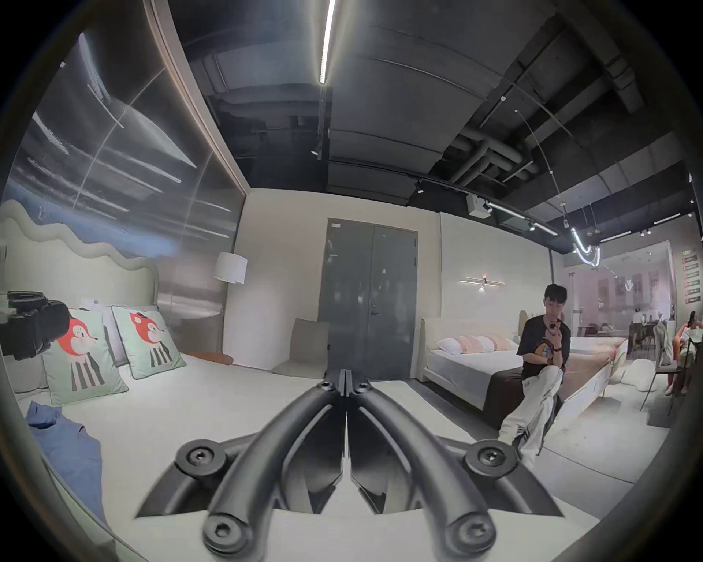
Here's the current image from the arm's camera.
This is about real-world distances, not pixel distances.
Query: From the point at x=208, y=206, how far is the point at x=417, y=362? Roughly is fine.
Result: 351cm
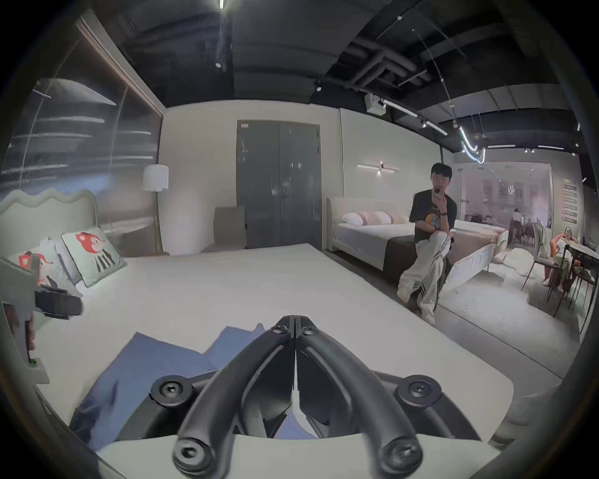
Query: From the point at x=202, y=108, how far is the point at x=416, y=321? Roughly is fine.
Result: 363cm
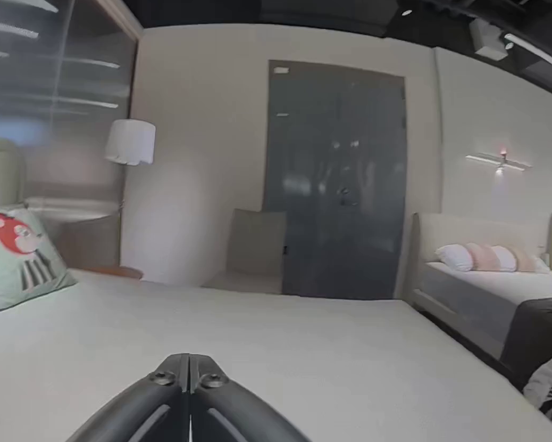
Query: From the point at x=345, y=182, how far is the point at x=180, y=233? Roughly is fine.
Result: 165cm
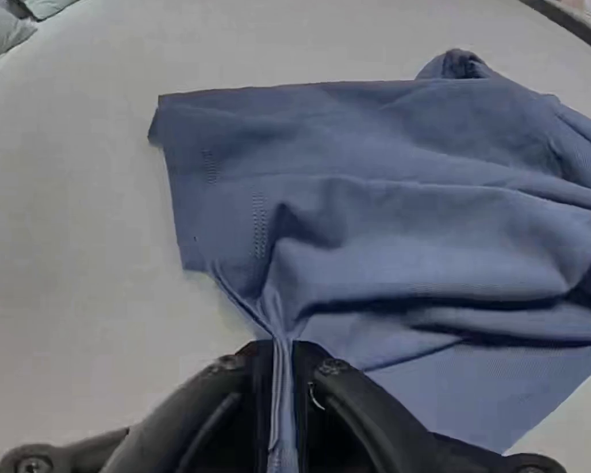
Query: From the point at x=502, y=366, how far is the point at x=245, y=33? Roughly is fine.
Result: 40cm
